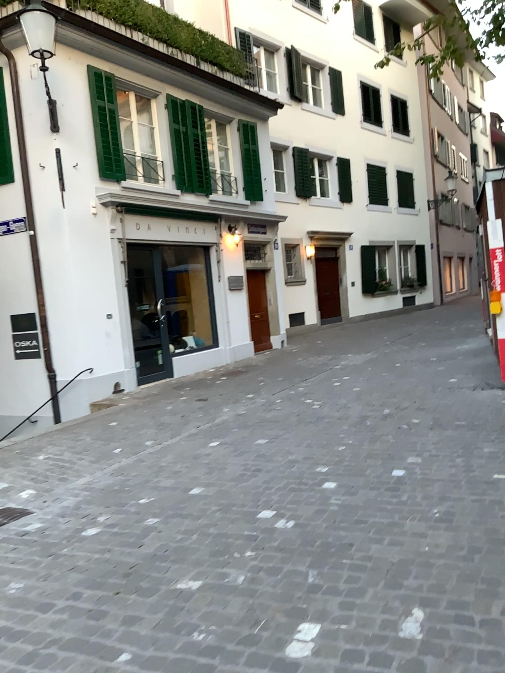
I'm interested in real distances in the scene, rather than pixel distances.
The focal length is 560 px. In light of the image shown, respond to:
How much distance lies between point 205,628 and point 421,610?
893mm

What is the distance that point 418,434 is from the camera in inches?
190

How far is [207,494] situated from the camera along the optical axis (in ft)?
13.4

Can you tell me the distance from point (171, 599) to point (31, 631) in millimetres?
618

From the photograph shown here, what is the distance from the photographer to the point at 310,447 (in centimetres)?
489

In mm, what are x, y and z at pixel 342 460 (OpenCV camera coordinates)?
(714, 1033, 4418)

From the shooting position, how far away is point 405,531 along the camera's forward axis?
10.0 ft

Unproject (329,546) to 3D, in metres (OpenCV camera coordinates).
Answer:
(0.41, 1.15, 2.97)

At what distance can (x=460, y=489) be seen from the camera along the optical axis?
356 cm

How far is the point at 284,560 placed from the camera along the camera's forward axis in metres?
2.88

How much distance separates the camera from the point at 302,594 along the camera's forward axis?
252cm

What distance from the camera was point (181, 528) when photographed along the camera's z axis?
3.48 metres

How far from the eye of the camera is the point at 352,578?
261 cm

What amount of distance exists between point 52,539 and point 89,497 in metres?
0.81

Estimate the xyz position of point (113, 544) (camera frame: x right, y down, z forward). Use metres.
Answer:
(-0.83, 1.29, 3.35)
